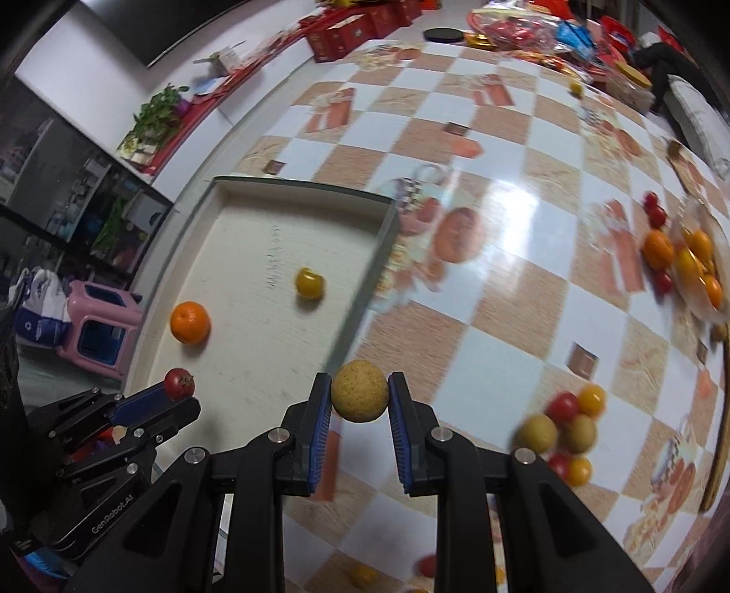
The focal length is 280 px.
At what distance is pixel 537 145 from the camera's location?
0.204 meters

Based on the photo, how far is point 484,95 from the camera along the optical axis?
0.240 meters

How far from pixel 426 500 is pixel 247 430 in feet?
0.481

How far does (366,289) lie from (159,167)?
1458 millimetres

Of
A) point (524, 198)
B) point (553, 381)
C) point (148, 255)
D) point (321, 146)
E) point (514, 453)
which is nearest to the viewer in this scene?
point (514, 453)

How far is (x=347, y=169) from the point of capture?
0.252 meters

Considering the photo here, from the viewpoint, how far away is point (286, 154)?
0.281 metres

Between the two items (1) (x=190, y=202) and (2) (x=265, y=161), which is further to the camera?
(1) (x=190, y=202)

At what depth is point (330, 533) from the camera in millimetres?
164

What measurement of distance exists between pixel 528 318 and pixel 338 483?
0.179m

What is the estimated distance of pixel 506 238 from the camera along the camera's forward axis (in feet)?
0.625

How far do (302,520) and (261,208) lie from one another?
28.6 centimetres

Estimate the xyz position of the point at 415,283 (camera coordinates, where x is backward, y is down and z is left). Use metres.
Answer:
(-0.202, -0.020, -0.042)

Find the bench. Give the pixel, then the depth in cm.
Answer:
(502,291), 18.2 cm

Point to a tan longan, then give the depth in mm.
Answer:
[360,398], 109 mm

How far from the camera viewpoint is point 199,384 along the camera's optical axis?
22.3 centimetres

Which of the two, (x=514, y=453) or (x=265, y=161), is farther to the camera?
(x=265, y=161)

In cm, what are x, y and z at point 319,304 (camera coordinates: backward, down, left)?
(-21.3, -0.6, 3.0)

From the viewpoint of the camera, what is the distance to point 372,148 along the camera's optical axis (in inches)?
9.94
